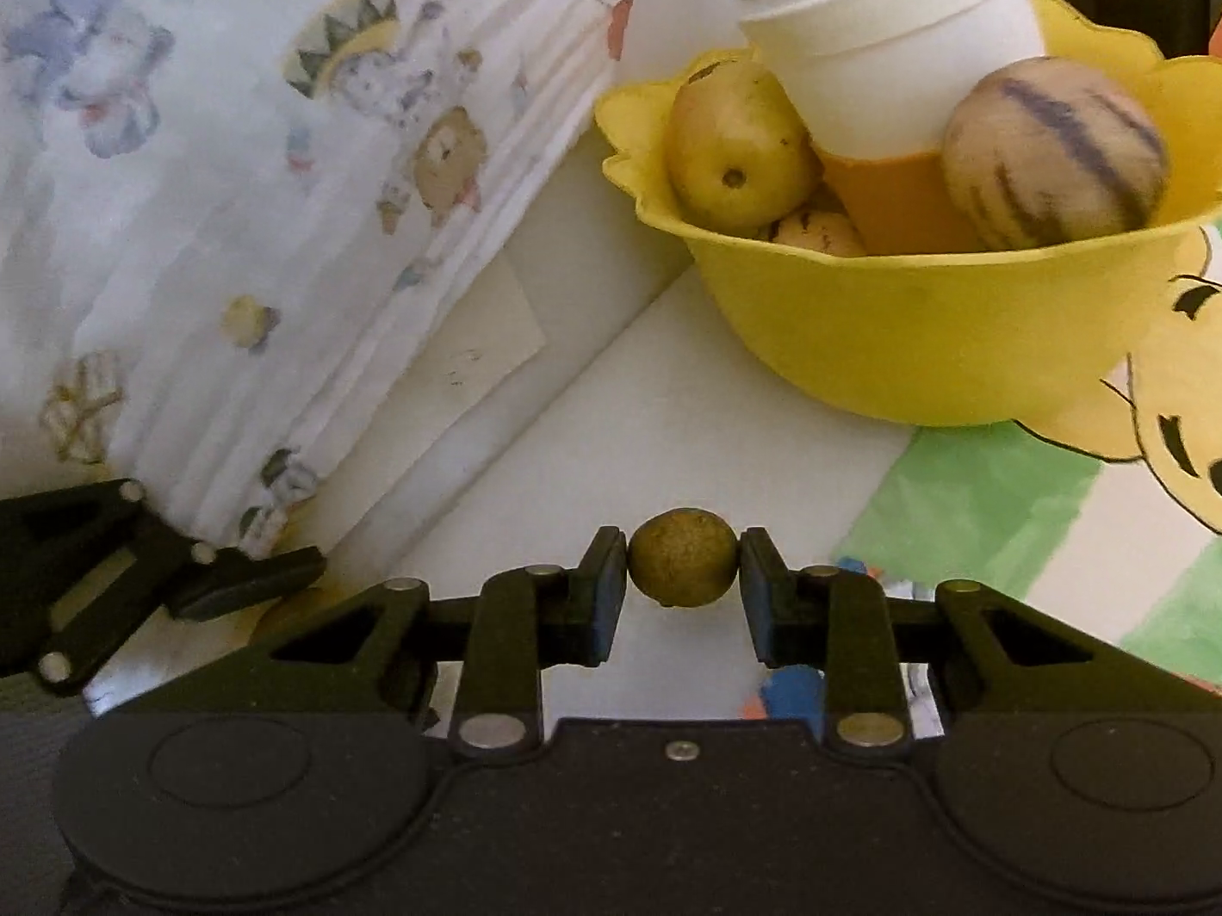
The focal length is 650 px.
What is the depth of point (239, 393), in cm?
12.6
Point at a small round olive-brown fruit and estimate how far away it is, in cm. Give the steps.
Position in the image: (685, 566)
Opposite edges: (683, 508), (683, 608)
Size in the image = 608 - 508 = 100 px
True size ≈ 2.0 cm
Depth = focal length × true size / size in the image = 650 × 2.0 / 100 = 13.0 cm
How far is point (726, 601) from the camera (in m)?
0.16
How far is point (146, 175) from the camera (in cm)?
9.6
